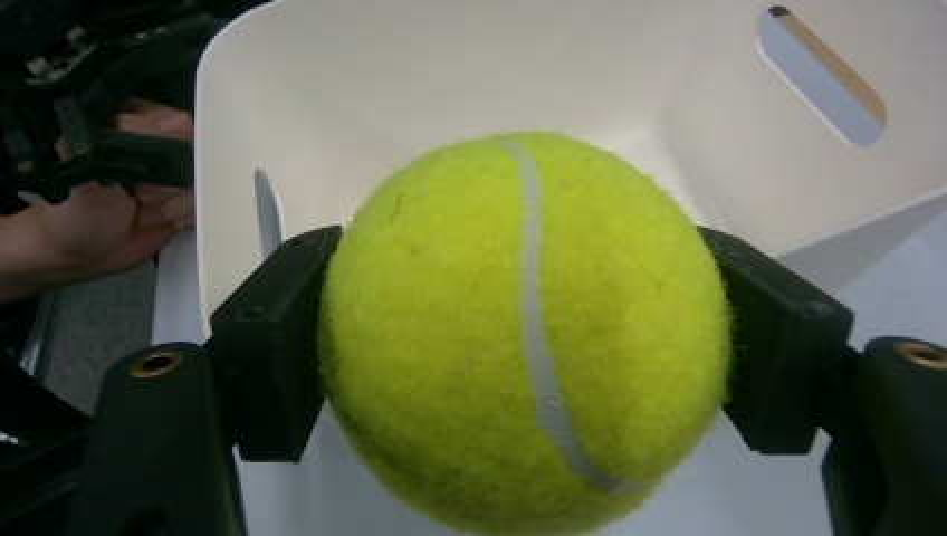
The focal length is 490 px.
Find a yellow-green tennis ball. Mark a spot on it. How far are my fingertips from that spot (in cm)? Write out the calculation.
Where the fingertips would meet: at (510, 305), depth: about 11.2 cm
Yellow-green tennis ball: at (523, 324), depth: about 6.5 cm
Forward = object depth - fingertip depth = 6.5 - 11.2 = -4.7 cm
Right of the fingertips: about -0.2 cm
Down from the fingertips: about -0.1 cm
Distance = sqrt(forward^2 + right^2 + down^2) = sqrt((-4.7)^2 + (-0.2)^2 + (-0.1)^2) = 4.7 cm
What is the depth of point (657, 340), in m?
0.067
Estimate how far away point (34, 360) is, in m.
1.098
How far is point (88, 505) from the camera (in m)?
0.048
